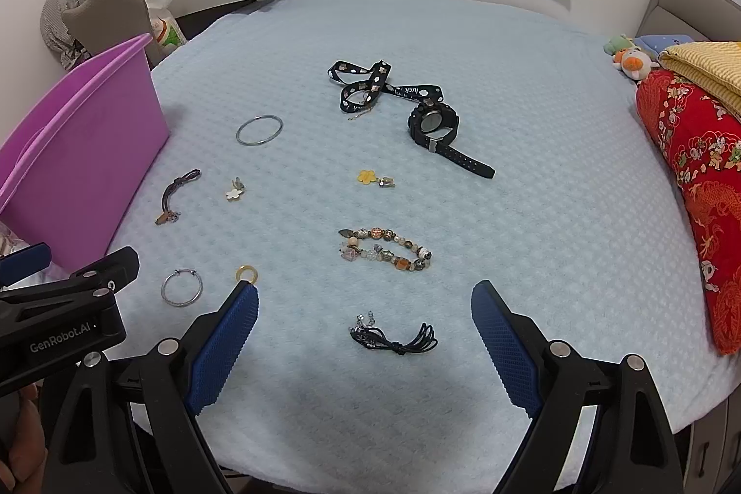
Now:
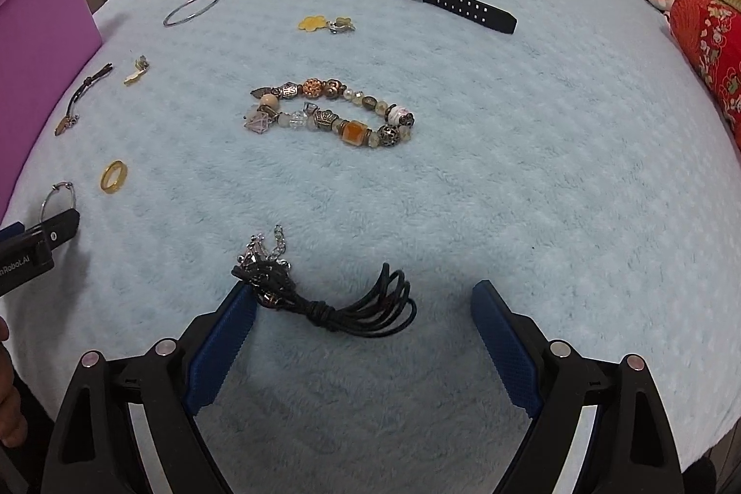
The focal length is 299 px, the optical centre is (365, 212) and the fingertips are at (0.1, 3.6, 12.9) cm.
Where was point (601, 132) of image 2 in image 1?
[540, 246]
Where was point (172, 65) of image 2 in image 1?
[265, 192]
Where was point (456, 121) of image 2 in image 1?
[453, 254]
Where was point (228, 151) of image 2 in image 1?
[333, 270]
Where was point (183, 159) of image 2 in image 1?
[304, 272]
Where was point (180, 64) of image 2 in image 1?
[272, 193]
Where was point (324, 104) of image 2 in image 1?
[383, 244]
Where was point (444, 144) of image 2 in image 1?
[446, 269]
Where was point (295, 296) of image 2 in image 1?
[385, 341]
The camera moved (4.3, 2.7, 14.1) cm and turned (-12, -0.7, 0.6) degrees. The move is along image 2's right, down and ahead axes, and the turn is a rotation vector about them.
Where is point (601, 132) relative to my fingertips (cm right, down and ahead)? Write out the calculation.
Match in image 1: (540, 246)
Lens distortion: too large to triangulate
Estimated depth ≈ 14.1 cm
Right of the camera ≈ 15.0 cm
Down from the camera ≈ -5.1 cm
Offset = (right, down, depth) − fingertips = (15.0, -5.1, 14.1) − (0.1, 3.6, 12.9) = (14.9, -8.7, 1.2) cm
Between the fingers? no
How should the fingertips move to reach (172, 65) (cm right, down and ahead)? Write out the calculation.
Match in image 1: (265, 192)
Lens distortion: too large to triangulate
Estimated depth ≈ 18.0 cm
Right of the camera ≈ -15.4 cm
Down from the camera ≈ -11.7 cm
Offset = (right, down, depth) − fingertips = (-15.4, -11.7, 18.0) − (0.1, 3.6, 12.9) = (-15.5, -15.3, 5.1) cm
Between the fingers? no
